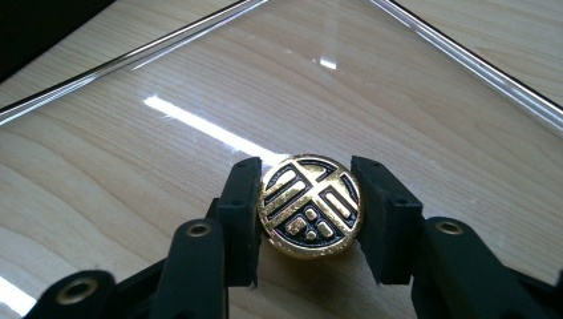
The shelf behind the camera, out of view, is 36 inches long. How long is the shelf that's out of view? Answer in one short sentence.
The shelf is 36 inches long.
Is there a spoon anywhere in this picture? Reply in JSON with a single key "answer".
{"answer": "no"}
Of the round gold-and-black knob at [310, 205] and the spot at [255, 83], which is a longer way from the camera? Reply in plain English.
The spot at [255, 83] is the farther one.
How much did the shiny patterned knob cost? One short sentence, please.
I can't tell its price from the photo.
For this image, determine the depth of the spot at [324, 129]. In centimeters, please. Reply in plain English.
Somewhere near 13.5 cm.
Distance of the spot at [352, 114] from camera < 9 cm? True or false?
False
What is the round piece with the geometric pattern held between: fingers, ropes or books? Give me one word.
Fingers
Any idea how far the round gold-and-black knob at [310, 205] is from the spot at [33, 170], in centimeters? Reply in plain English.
12.1 cm
